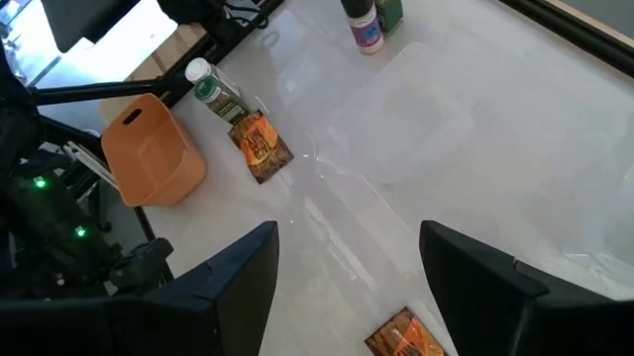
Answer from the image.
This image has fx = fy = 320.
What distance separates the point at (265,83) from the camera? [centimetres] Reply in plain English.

In camera coordinates, the point at (265,83) has a depth of 62.9 centimeters.

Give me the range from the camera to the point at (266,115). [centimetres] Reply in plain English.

Along the camera's viewing axis, the point at (266,115) is 60.6 centimeters out.

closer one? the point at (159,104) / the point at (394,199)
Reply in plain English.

Weighing the point at (159,104) against the point at (394,199) for camera distance, the nearer is the point at (394,199).

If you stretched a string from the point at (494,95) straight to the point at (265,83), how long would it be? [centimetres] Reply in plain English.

The vector from the point at (494,95) to the point at (265,83) has a length of 40.2 centimeters.

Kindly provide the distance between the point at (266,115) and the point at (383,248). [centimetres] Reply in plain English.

The 3D distance between the point at (266,115) and the point at (383,248) comes to 32.5 centimeters.

